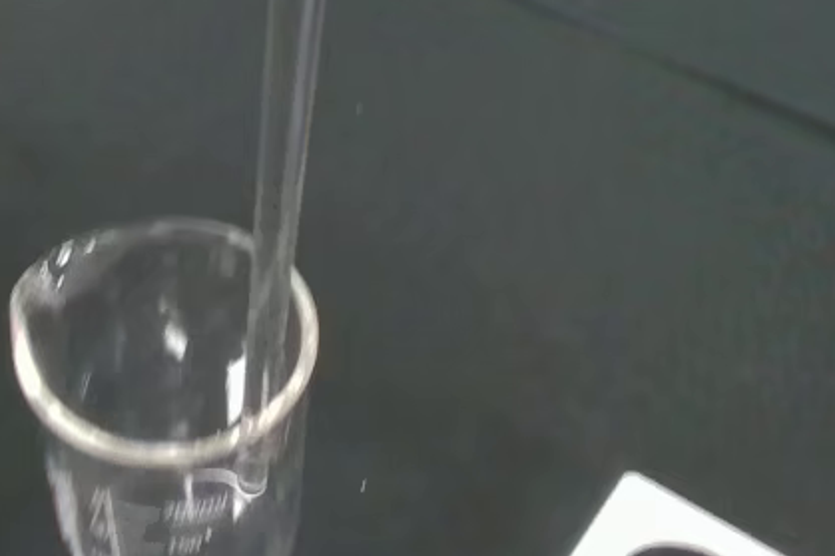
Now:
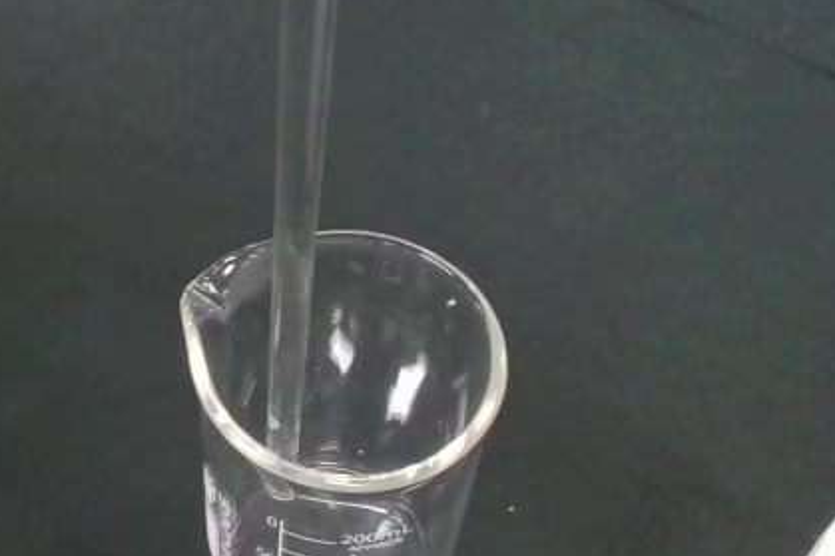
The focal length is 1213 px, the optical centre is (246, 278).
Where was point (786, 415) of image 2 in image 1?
[623, 388]
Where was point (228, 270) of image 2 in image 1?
[62, 261]
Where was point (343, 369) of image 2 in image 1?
[179, 358]
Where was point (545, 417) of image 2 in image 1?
[396, 396]
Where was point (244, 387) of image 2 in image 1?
[81, 380]
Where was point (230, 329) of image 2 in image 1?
[62, 320]
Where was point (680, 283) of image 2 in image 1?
[531, 267]
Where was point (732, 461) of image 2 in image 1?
[570, 433]
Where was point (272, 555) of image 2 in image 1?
[104, 530]
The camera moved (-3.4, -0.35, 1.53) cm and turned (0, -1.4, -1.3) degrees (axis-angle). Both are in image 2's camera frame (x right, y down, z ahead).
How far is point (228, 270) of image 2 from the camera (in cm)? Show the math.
Same point in image 1: (62, 261)
Lens distortion: small
Without the rotation = (62, 261) rotated by (0, 1.4, 1.3) degrees = (93, 257)
Shift in x = 93 - 228 = -135 px
Pixels from centre = 93 - 246 = -153 px
Depth = (focal length · move right - pixels from centre · move ahead) / shift = (1213 · (-3.4) - (-153) · 1.53) / (-135) = (-4124.2 - (-234.09)) / (-135) = -3890.11 / (-135) = 28.8 cm
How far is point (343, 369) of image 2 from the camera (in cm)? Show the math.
Same point in image 1: (179, 358)
Lens distortion: small
Without the rotation = (179, 358) rotated by (0, 1.4, 1.3) degrees = (207, 357)
Shift in x = 207 - 343 = -136 px
Pixels from centre = 207 - 246 = -39 px
Depth = (focal length · move right - pixels from centre · move ahead) / shift = (1213 · (-3.4) - (-39) · 1.53) / (-136) = (-4124.2 - (-59.67)) / (-136) = -4064.53 / (-136) = 29.9 cm
